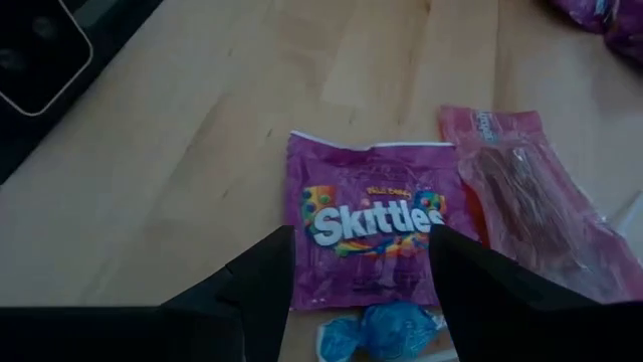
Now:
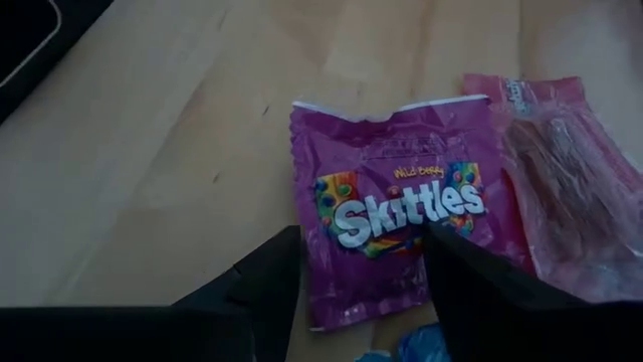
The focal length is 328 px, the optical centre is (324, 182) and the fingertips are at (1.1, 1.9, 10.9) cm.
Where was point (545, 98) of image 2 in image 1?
[508, 128]
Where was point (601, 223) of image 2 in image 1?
[553, 238]
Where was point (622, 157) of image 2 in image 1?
[571, 181]
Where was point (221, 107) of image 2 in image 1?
[230, 130]
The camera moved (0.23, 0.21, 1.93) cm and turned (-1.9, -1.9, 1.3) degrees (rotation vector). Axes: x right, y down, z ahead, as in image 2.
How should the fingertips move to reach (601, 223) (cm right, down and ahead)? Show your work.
In image 1: (553, 238)
Lens distortion: small
With the camera's turn undone = (553, 238) rotated by (1.9, 1.9, -1.3) degrees = (570, 223)
Parallax in x = 570 − 601 = -31 px
Pixels from centre = 570 − 324 = 246 px
Depth = (focal length × move right − pixels from centre × move ahead) ÷ parallax = (328 × 0.23 − 246 × 1.93) ÷ (-31) = (75.44 − 474.78) ÷ (-31) = -399.34 ÷ (-31) = 12.9 cm
Right of the camera ≈ 11.1 cm
Down from the camera ≈ 1.7 cm
Offset = (right, down, depth) − fingertips = (11.1, 1.7, 12.9) − (1.1, 1.9, 10.9) = (10.0, -0.2, 2.0) cm
Is that point where the fingertips would close? no
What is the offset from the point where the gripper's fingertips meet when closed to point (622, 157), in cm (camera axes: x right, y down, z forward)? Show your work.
In image 1: (571, 181)
Lens distortion: small
With the camera's turn undone = (571, 181) rotated by (1.9, 1.9, -1.3) degrees = (589, 164)
Parallax in x = 589 − 622 = -33 px
Pixels from centre = 589 − 324 = 265 px
Depth = (focal length × move right − pixels from centre × move ahead) ÷ parallax = (328 × 0.23 − 265 × 1.93) ÷ (-33) = (75.44 − 511.45) ÷ (-33) = -436.01 ÷ (-33) = 13.2 cm
Right of the camera ≈ 12.2 cm
Down from the camera ≈ -1.0 cm
Offset = (right, down, depth) − fingertips = (12.2, -1.0, 13.2) − (1.1, 1.9, 10.9) = (11.1, -2.9, 2.3) cm
Is that point where the fingertips would close? no
